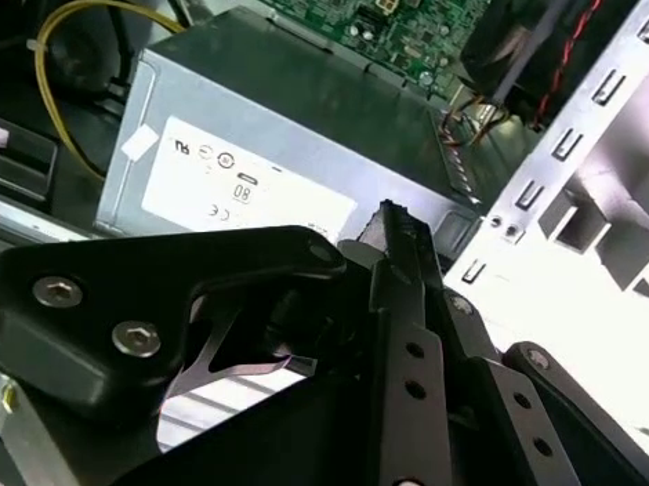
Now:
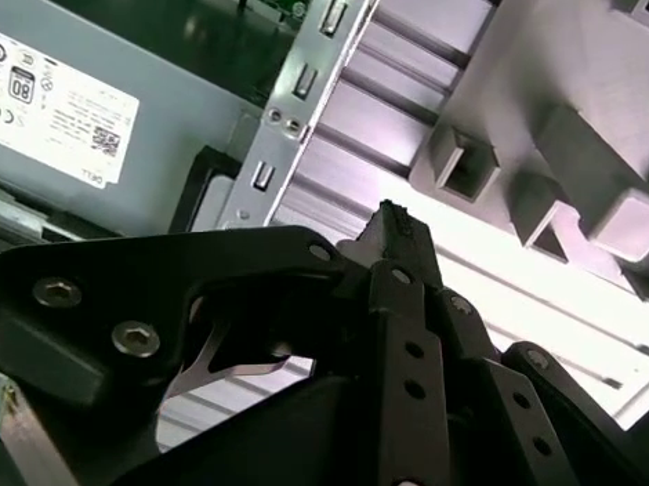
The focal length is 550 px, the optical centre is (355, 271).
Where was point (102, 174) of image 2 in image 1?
hidden
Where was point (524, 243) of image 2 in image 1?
[623, 289]
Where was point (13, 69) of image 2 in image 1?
[238, 175]
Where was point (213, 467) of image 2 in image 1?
on the gripper
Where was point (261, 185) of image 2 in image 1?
[468, 279]
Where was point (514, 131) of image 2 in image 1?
[610, 185]
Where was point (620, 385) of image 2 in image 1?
out of view
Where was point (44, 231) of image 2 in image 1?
hidden
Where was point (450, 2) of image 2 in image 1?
hidden
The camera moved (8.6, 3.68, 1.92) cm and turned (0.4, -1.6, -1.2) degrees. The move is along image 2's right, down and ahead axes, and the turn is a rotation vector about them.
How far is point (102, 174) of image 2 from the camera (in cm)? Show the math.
In image 1: hidden, so can't triangulate
Depth ≈ 21.7 cm
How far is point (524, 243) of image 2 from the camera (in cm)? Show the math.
In image 1: (623, 289)
Lens distortion: small
With the camera's turn undone = (623, 289) rotated by (-0.4, 1.6, 1.2) degrees = (642, 299)
Disparity in x = 642 − 524 = 118 px
Pixels from centre = 642 − 355 = 287 px
Depth = (focal length × move right − pixels from centre × move ahead) / disparity = (550 × 8.6 − 287 × 1.92) / 118 = (4730 − 551.04) / 118 = 4178.96 / 118 = 35.4 cm
